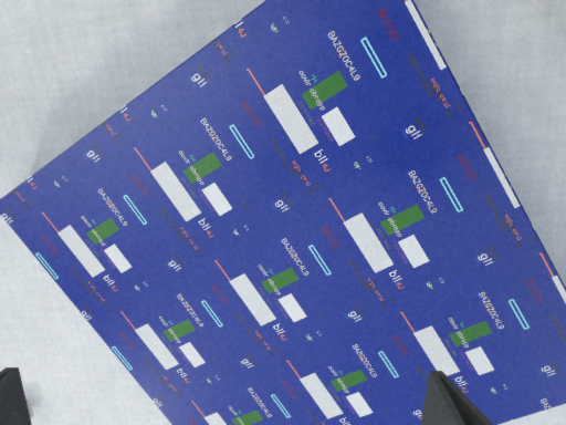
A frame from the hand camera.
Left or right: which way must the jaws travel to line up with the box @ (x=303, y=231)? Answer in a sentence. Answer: With respect to the fingers, the box @ (x=303, y=231) is located on the right.
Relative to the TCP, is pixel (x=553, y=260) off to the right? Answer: Yes
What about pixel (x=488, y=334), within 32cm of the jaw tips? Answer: Yes
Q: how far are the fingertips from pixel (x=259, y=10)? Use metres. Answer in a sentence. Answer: Distance from the claw tips to pixel (x=259, y=10) is estimated at 0.127m.
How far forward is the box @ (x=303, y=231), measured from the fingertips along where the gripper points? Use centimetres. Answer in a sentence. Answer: In the pointing direction, the distance still to close between the jaws and the box @ (x=303, y=231) is 9.1cm.
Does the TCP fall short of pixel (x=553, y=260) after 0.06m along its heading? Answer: Yes
